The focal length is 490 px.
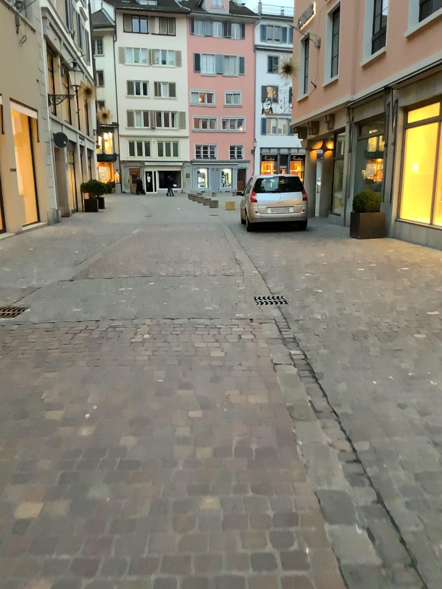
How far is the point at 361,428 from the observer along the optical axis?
2613mm

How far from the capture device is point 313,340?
3951 mm

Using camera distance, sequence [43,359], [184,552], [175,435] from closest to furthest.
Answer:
[184,552] < [175,435] < [43,359]

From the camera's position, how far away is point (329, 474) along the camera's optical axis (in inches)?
87.1

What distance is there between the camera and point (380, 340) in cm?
387

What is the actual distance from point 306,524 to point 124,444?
1.00 metres

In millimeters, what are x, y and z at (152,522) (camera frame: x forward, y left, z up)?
(1891, 262, -901)

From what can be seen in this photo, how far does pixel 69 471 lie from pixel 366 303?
3377mm

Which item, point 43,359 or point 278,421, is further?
point 43,359

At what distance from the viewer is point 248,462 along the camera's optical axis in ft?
7.56

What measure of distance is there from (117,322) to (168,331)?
0.56m

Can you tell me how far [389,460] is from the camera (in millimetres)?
2311

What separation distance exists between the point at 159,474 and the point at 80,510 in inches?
14.9

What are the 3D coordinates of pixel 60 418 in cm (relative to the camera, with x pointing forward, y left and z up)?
(273, 89, -73)

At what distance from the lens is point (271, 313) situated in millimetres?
4633

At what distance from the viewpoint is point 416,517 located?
1922mm

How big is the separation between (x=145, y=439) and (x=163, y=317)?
2.11 m

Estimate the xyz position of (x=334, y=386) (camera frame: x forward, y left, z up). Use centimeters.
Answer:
(314, -73, -63)

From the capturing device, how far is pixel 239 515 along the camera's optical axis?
1930 mm

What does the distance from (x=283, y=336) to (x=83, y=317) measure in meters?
1.89

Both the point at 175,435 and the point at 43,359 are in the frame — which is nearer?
the point at 175,435

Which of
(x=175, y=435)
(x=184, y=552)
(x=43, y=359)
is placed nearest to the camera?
(x=184, y=552)

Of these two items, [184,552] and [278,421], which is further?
[278,421]
